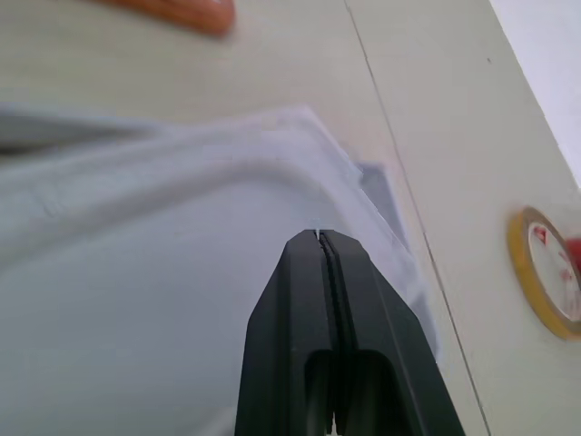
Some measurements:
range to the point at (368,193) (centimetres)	19.6
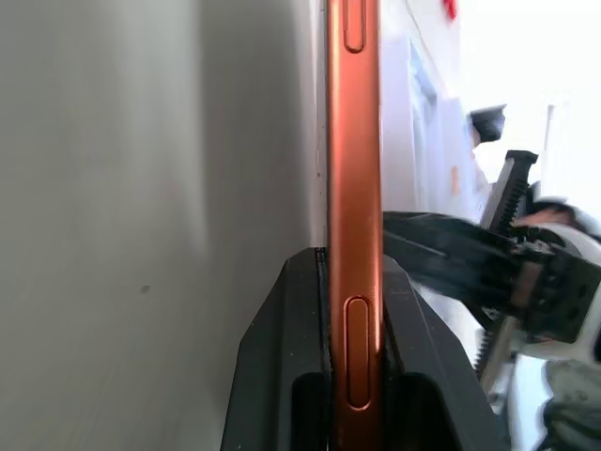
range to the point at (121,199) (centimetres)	7.7
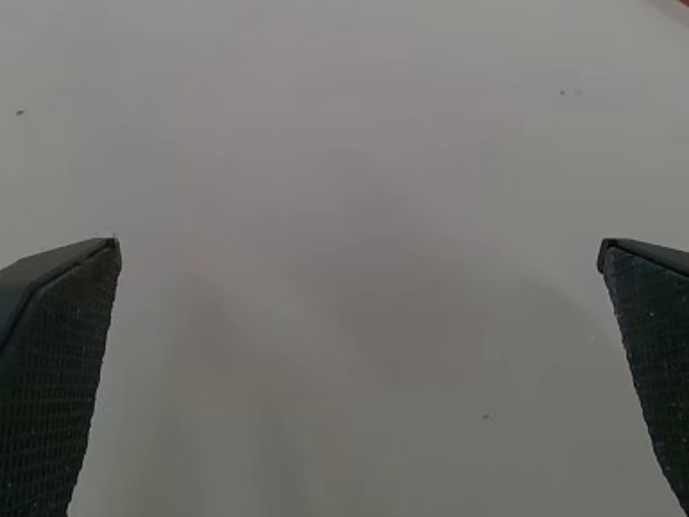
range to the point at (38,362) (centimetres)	7.1
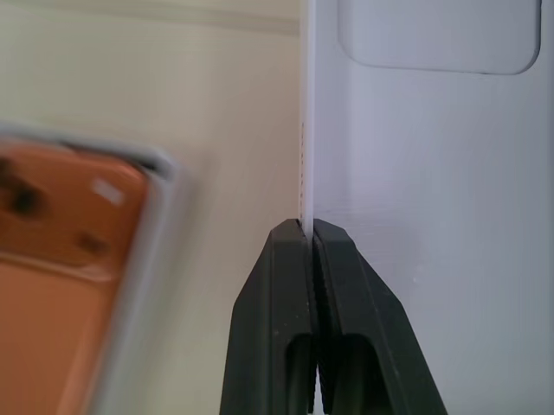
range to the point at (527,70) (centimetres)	12.8
